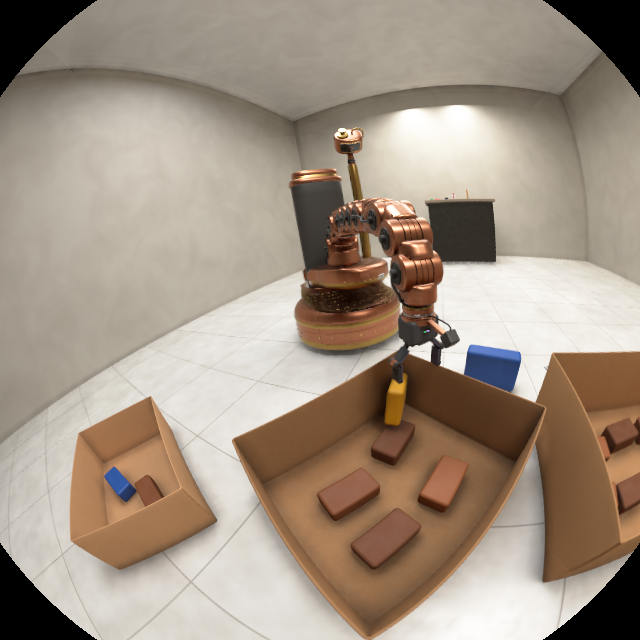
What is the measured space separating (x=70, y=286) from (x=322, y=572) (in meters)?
2.08

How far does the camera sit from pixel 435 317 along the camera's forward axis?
1.241ft

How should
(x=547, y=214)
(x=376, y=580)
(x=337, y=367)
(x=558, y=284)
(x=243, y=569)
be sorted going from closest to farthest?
(x=376, y=580)
(x=243, y=569)
(x=337, y=367)
(x=558, y=284)
(x=547, y=214)

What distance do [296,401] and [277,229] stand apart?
2.89 metres

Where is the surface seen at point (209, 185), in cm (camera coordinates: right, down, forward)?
(-119.6, -145.5, 206.2)

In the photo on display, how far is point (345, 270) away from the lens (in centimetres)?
100.4

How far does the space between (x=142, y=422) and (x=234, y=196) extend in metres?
2.59

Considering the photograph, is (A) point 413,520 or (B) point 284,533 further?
(A) point 413,520

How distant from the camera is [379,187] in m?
3.21

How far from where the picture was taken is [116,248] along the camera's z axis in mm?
1317

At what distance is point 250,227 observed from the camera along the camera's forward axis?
8.806ft

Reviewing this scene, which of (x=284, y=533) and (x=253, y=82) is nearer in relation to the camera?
(x=284, y=533)

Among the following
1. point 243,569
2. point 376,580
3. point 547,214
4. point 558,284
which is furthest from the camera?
point 547,214

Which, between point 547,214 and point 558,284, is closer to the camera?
point 558,284

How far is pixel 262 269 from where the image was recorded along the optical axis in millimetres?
2930

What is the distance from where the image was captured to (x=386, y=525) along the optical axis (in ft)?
0.98

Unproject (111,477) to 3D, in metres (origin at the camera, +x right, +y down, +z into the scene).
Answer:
(-0.628, 0.474, 0.390)

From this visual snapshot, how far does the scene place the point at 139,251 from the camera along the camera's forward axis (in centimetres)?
151.1

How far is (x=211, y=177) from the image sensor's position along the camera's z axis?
2.06 m

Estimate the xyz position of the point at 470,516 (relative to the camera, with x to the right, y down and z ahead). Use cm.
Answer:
(30.2, 39.4, 28.3)

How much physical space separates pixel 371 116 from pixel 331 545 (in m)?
4.47

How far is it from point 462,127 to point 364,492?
13.742 feet

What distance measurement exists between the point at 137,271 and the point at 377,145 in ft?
11.94
